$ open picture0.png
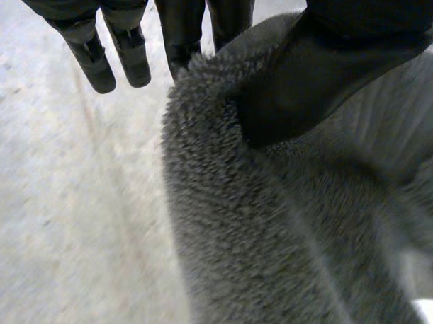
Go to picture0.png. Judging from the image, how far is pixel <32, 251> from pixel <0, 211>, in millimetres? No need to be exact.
97 mm
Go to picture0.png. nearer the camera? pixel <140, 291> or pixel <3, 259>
pixel <3, 259>
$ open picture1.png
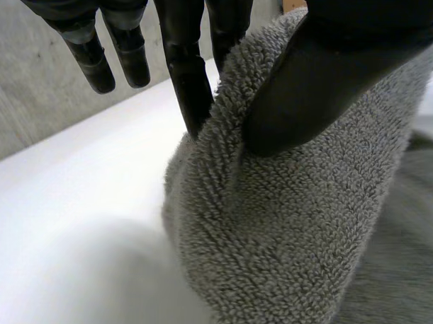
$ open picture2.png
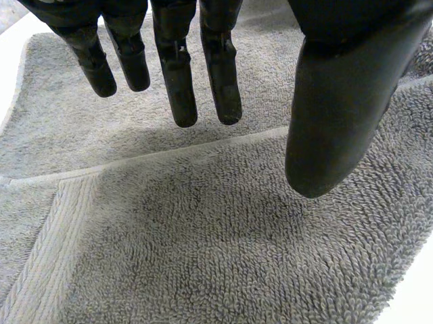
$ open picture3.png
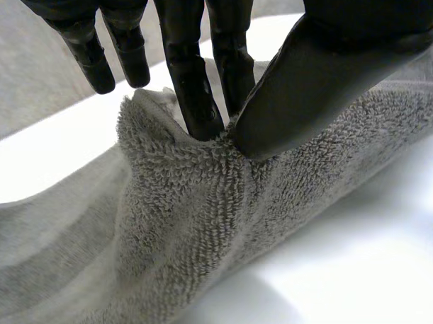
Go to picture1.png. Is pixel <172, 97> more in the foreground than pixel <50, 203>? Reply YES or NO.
NO
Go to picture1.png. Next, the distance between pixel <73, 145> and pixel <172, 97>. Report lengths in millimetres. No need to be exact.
238 mm
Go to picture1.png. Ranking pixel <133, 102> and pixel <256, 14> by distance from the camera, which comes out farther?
pixel <256, 14>
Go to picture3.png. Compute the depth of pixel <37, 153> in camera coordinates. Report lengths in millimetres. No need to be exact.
485 mm
